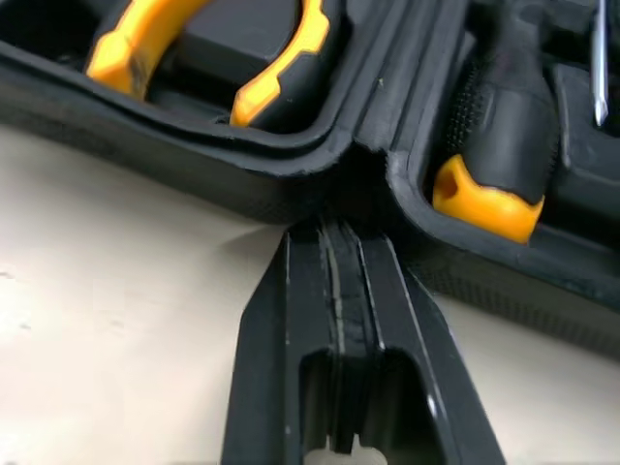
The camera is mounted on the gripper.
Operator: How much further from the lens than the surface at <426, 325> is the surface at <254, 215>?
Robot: 0.038 m
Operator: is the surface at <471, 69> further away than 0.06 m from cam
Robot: yes
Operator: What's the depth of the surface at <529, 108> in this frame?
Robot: 0.087 m
